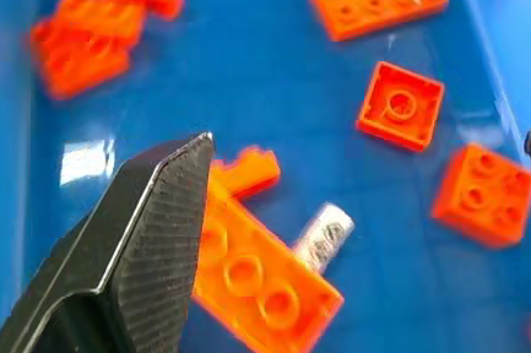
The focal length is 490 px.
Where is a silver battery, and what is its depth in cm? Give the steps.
Pixel: (328, 229)
Opposite edges: (306, 225), (338, 248)
Size in pixels = sqrt((338 - 306)**2 + (248 - 225)**2) = 39 px
True size ~ 1.4 cm
Distance = focal length * true size / size in pixels = 490 * 1.4 / 39 = 17.6 cm
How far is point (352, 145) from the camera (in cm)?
19.3
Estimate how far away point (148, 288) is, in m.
0.067
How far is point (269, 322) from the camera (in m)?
0.141
